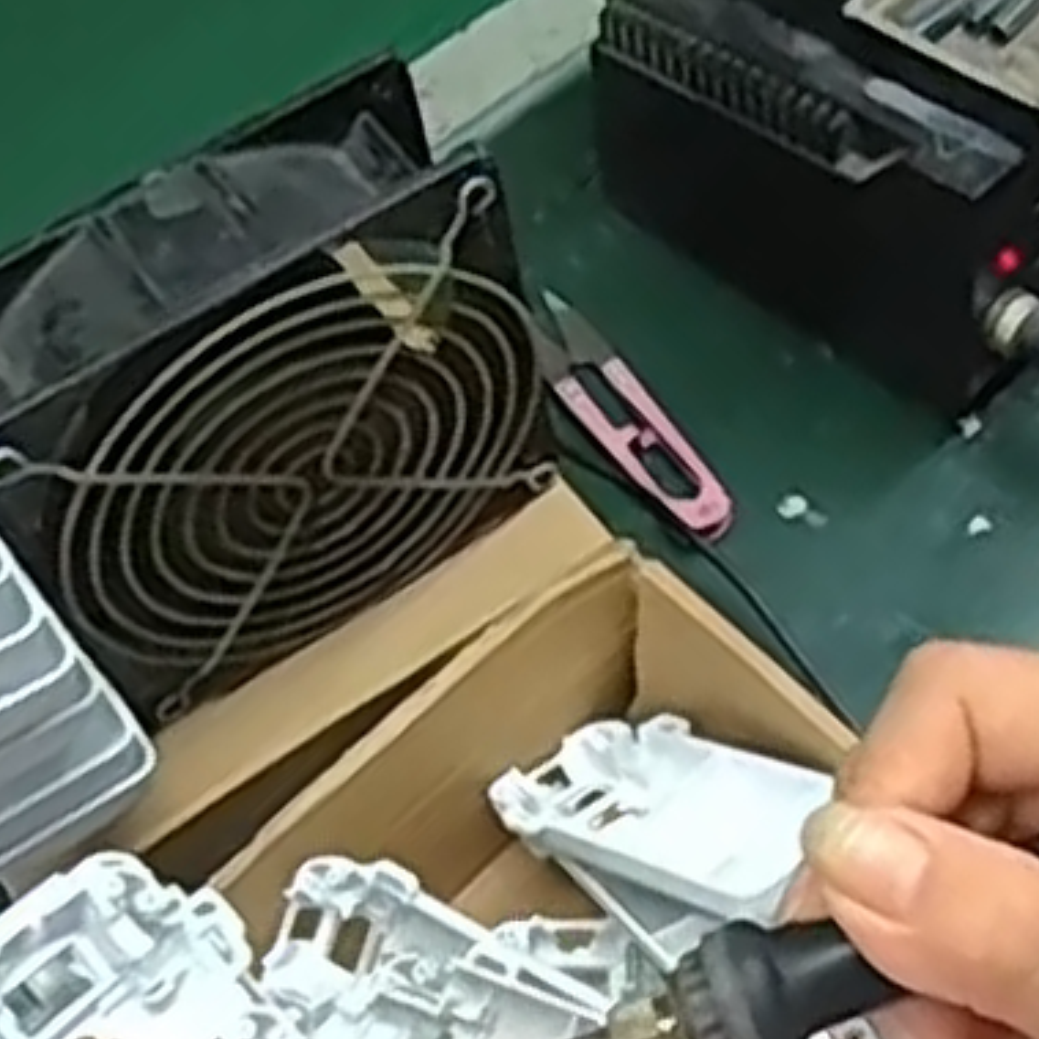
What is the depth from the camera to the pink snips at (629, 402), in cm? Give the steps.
Opposite edges: (535, 312), (727, 534)
Actual size across the view ≈ 8.7 cm
Apparent size = √((727 − 535)² + (534 − 312)²) = 294 px
Focal length ≈ 1730 px
Depth = focal length × actual size / apparent size = 1730 × 8.7 / 294 = 51.2 cm
